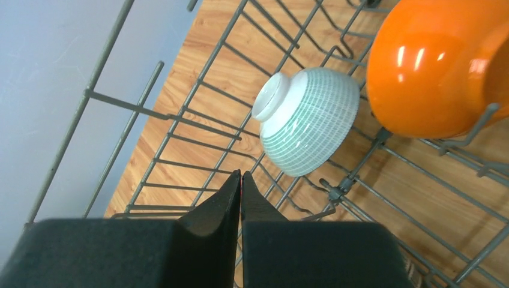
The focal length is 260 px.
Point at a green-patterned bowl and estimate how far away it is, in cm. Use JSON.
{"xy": [306, 104], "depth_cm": 20.7}
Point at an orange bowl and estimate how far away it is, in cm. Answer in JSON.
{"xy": [439, 62], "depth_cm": 14.9}
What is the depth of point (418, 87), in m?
0.159
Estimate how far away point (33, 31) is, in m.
0.457
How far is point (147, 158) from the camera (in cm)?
55.6
